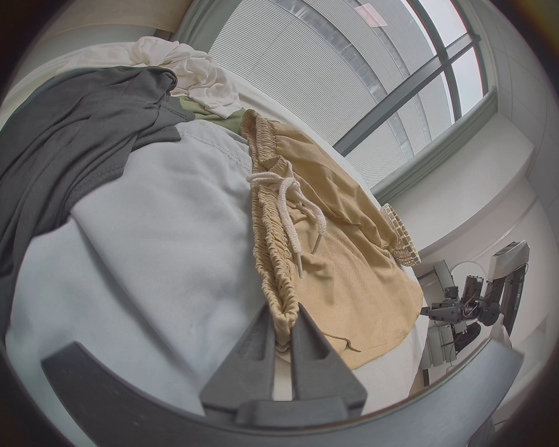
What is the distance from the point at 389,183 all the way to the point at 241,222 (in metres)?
1.942

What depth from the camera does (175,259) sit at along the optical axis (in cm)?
6.5

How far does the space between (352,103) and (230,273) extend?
60.16 inches

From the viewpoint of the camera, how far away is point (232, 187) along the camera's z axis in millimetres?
131

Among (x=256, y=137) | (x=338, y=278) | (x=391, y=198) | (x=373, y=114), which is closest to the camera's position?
(x=338, y=278)

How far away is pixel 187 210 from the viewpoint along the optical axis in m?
0.084

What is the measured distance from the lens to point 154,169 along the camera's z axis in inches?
2.85

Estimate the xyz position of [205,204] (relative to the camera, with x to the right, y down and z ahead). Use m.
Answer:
(-0.052, -0.013, 0.098)

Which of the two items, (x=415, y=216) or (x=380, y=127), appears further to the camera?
(x=415, y=216)

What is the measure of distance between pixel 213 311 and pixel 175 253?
38 mm

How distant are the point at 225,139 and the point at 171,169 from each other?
0.269 feet

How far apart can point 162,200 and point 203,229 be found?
30 mm

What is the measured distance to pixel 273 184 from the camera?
143mm

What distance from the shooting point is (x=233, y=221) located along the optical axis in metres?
0.116

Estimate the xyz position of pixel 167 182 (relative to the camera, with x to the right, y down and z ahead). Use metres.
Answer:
(-0.069, -0.026, 0.078)

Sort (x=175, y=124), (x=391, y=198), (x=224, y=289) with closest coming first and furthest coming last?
(x=224, y=289), (x=175, y=124), (x=391, y=198)

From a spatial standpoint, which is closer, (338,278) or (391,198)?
(338,278)

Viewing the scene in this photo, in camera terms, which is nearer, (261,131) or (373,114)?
(261,131)

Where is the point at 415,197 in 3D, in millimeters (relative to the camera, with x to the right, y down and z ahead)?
(1715, -331, 1486)

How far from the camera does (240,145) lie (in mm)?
178

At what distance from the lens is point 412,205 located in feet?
4.960

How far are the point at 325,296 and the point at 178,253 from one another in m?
0.134

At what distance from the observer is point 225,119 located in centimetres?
19.6
